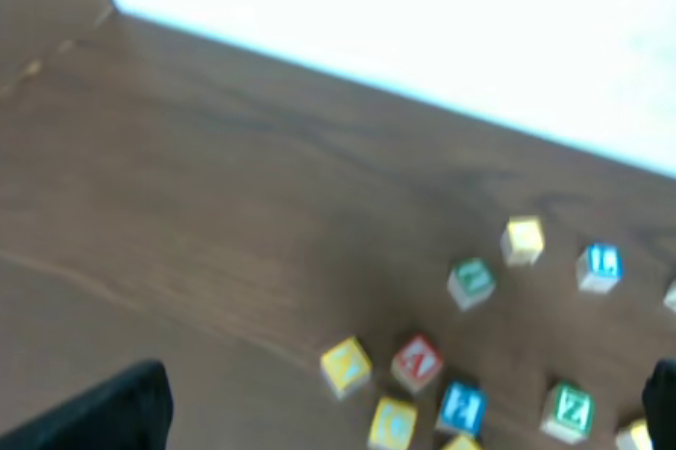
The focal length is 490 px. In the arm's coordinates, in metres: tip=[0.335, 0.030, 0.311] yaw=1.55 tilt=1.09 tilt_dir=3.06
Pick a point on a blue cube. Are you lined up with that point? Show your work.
Blue cube: at (466, 402)
Spot straight below the gripper: below the picture
Error right in the picture ≈ 0.085 m
Error up in the picture ≈ 0.079 m
Picture right, in the arm's axes = (cos(yaw), sin(yaw)) = (cos(1.55), sin(1.55)) = (0.021, 1.000)
Picture up, in the arm's axes = (-sin(yaw), cos(yaw)) = (-1.000, 0.021)
Move = error right × picture right + error up × picture up = 0.085 × (0.021, 1.000) + 0.079 × (-1.000, 0.021) = (-0.077, 0.087) m
New position = tip + move = (0.335, 0.030) + (-0.077, 0.087) = (0.258, 0.117) m
Distance to move = √((-0.077)² + 0.087²) = 0.116 m
Lined up (within 0.02 m)? 0.116 ≥ 0.02, so no
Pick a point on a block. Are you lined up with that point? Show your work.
Block: at (344, 361)
Spot straight below the gripper: below the picture
Error right in the picture ≈ -0.009 m
Error up in the picture ≈ 0.107 m
Picture right, in the arm's axes = (cos(yaw), sin(yaw)) = (cos(1.55), sin(1.55)) = (0.021, 1.000)
Picture up, in the arm's axes = (-sin(yaw), cos(yaw)) = (-1.000, 0.021)
Move = error right × picture right + error up × picture up = -0.009 × (0.021, 1.000) + 0.107 × (-1.000, 0.021) = (-0.107, -0.007) m
New position = tip + move = (0.335, 0.030) + (-0.107, -0.007) = (0.228, 0.023) m
Distance to move = √((-0.107)² + (-0.007)²) = 0.107 m
Lined up (within 0.02 m)? 0.107 ≥ 0.02, so no
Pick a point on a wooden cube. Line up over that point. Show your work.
Wooden cube: at (394, 418)
Spot straight below the gripper: below the picture
Error right in the picture ≈ 0.032 m
Error up in the picture ≈ 0.065 m
Picture right, in the arm's axes = (cos(yaw), sin(yaw)) = (cos(1.55), sin(1.55)) = (0.021, 1.000)
Picture up, in the arm's axes = (-sin(yaw), cos(yaw)) = (-1.000, 0.021)
Move = error right × picture right + error up × picture up = 0.032 × (0.021, 1.000) + 0.065 × (-1.000, 0.021) = (-0.064, 0.033) m
New position = tip + move = (0.335, 0.030) + (-0.064, 0.033) = (0.271, 0.063) m
Distance to move = √((-0.064)² + 0.033²) = 0.072 m
Lined up before moving (within 0.02 m)? 0.072 ≥ 0.02, so no
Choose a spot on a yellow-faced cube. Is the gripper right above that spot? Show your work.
Yellow-faced cube: at (523, 238)
Spot straight below the gripper: below the picture
Error right in the picture ≈ 0.151 m
Error up in the picture ≈ 0.232 m
Picture right, in the arm's axes = (cos(yaw), sin(yaw)) = (cos(1.55), sin(1.55)) = (0.021, 1.000)
Picture up, in the arm's axes = (-sin(yaw), cos(yaw)) = (-1.000, 0.021)
Move = error right × picture right + error up × picture up = 0.151 × (0.021, 1.000) + 0.232 × (-1.000, 0.021) = (-0.229, 0.156) m
New position = tip + move = (0.335, 0.030) + (-0.229, 0.156) = (0.106, 0.186) m
Distance to move = √((-0.229)² + 0.156²) = 0.277 m
Lined up (within 0.02 m)? 0.277 ≥ 0.02, so no
